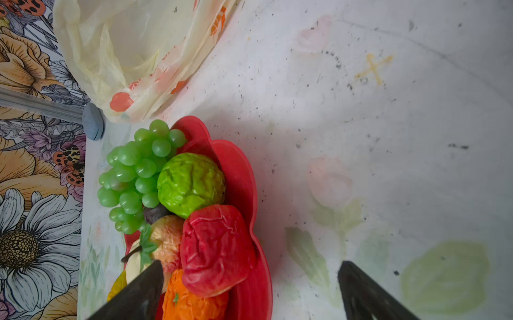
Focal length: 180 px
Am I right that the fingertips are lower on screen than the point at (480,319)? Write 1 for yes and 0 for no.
0

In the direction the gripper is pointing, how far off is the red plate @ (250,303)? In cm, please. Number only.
2.9

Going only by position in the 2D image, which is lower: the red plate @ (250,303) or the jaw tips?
the red plate @ (250,303)

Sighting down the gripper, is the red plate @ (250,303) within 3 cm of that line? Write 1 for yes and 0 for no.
0

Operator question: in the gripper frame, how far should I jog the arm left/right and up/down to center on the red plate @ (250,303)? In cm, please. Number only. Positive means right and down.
[0.1, 8.0]

